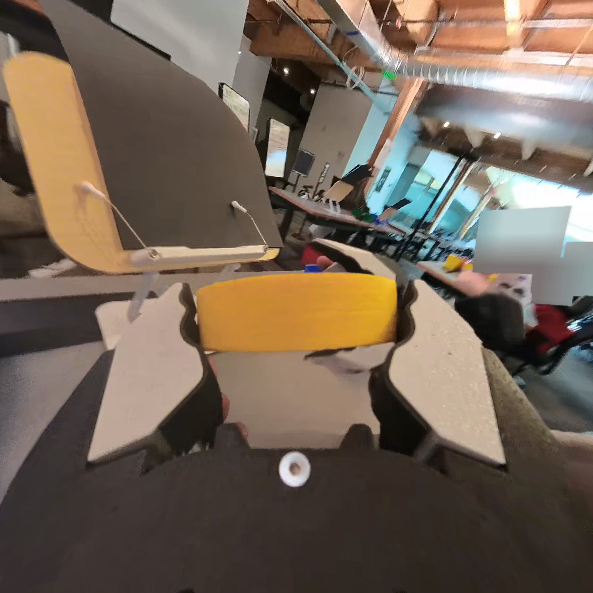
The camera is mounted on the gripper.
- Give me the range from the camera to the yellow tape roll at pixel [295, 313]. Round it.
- Roughly 9 centimetres.
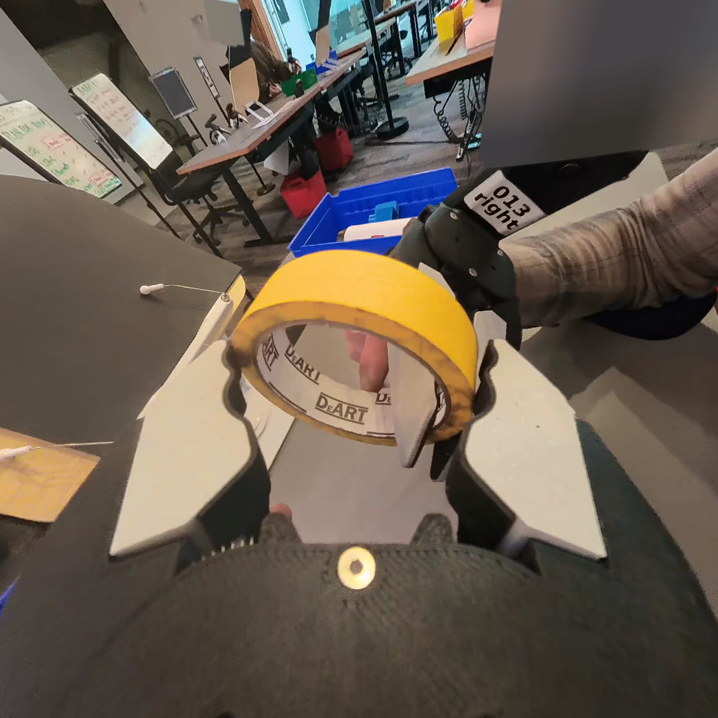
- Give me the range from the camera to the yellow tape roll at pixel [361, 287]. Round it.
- Roughly 9 centimetres.
